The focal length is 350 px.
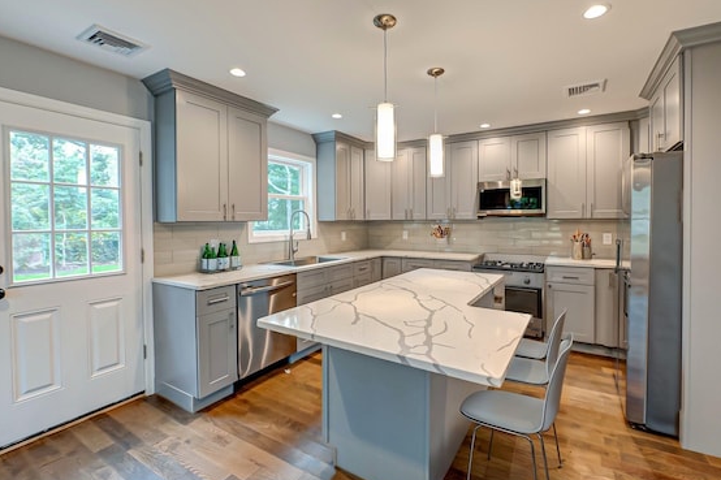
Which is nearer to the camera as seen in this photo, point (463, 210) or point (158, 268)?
point (158, 268)

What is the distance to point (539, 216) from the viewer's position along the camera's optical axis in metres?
3.89

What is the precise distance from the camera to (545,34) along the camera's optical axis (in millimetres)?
1938

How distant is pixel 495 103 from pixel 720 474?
291 cm

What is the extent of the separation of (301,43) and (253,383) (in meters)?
2.63

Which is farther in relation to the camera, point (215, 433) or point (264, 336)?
point (264, 336)

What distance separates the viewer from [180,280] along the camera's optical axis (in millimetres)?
2760

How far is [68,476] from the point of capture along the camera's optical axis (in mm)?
2020

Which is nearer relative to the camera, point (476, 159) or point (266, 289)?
point (266, 289)

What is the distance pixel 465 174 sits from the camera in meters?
4.30

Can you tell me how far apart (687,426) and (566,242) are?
90.2 inches

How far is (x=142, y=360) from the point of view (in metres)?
2.85

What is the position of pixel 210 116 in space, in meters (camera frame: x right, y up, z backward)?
(-1.21, 1.01, -2.93)

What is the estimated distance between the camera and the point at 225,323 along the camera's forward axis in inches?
109

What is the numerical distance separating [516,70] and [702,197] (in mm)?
1391

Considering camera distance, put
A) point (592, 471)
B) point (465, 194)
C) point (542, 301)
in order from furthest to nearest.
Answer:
point (465, 194), point (542, 301), point (592, 471)

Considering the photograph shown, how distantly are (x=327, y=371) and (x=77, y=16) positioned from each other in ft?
7.42

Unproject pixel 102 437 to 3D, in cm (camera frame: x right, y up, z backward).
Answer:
(-160, -123, -235)

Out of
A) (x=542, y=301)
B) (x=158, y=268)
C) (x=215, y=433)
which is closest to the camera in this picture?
(x=215, y=433)

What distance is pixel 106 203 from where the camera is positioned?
104 inches

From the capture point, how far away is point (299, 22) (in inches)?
75.3

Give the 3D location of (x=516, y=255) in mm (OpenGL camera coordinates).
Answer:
(1917, -189, -4226)

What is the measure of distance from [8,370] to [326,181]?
125 inches
